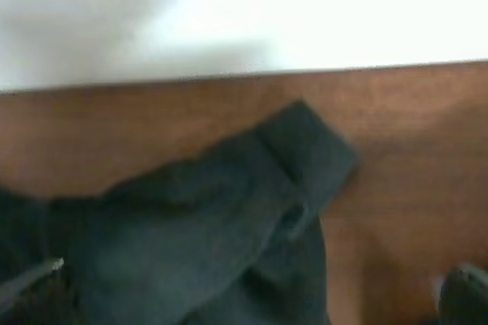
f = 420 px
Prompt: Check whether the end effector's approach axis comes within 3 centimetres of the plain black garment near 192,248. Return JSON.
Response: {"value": false}

